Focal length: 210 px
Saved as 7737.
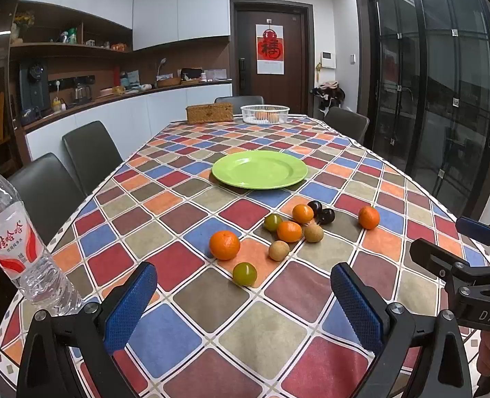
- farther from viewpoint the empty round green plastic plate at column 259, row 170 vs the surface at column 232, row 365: empty round green plastic plate at column 259, row 170
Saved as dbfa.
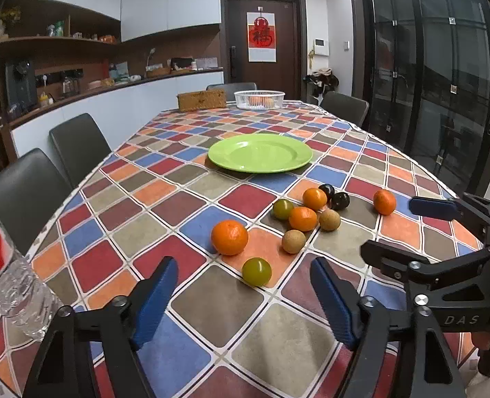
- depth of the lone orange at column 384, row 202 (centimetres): 26.1
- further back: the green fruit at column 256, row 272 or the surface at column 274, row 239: surface at column 274, row 239
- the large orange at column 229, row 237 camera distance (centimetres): 21.4
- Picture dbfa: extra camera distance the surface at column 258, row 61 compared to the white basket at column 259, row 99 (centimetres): 123.7
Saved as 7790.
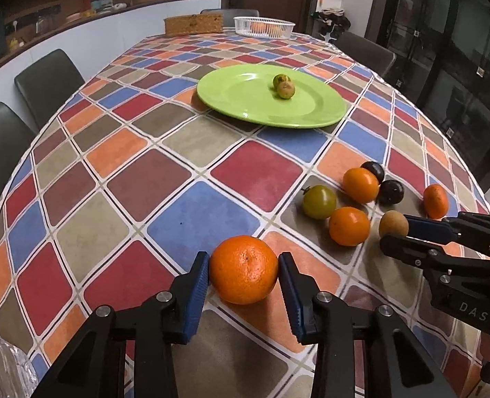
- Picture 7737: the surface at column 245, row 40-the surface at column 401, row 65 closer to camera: surface at column 401, row 65
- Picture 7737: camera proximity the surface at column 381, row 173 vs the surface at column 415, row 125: surface at column 381, row 173
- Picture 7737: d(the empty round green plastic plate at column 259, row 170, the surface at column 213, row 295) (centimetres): 34.1
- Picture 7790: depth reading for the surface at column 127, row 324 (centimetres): 6.0
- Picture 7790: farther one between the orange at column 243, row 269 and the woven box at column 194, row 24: woven box
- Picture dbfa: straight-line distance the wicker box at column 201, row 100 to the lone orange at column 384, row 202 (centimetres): 99.4
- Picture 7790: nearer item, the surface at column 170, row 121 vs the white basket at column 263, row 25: surface at column 170, row 121
